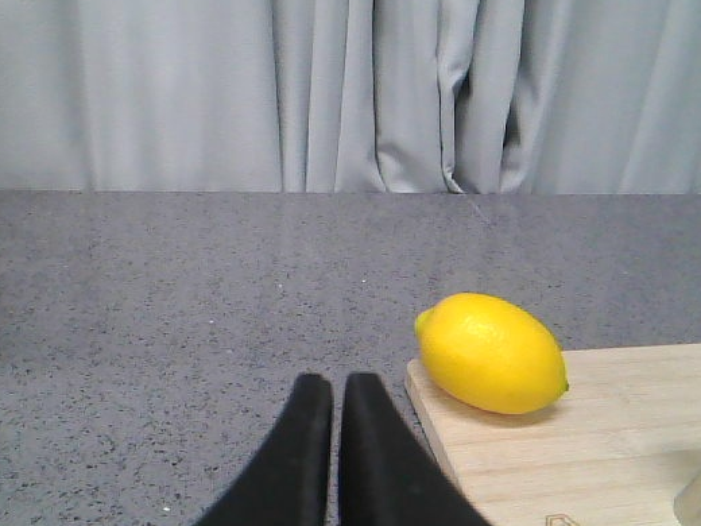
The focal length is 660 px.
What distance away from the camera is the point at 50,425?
0.39 m

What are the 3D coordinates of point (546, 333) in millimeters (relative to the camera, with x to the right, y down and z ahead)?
(113, 40, 388)

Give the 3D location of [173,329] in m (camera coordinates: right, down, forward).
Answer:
(-0.129, 0.048, 0.484)

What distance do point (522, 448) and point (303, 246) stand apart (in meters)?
0.30

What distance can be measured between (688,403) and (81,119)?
0.58m

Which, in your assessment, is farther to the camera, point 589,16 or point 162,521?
point 589,16

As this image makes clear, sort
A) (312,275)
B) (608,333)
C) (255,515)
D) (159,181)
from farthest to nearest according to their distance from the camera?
(159,181) > (312,275) > (608,333) > (255,515)

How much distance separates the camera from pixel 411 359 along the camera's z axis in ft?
1.56

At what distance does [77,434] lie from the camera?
38.8 cm

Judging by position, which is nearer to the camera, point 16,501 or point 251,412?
point 16,501

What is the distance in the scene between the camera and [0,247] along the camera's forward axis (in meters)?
0.57

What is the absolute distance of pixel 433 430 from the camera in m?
0.39

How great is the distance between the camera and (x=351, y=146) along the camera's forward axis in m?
0.71

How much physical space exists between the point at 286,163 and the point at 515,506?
47.0 cm

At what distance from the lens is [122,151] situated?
2.254 feet

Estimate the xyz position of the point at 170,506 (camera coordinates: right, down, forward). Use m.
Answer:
(-0.093, 0.125, 0.349)

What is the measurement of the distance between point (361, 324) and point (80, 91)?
379mm

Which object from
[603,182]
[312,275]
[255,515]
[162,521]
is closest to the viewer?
[255,515]

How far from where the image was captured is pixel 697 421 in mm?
416

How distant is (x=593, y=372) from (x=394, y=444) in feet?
1.30

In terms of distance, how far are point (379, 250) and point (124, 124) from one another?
11.62 inches

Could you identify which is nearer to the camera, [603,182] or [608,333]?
[608,333]

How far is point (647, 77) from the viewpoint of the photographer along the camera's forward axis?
747 mm
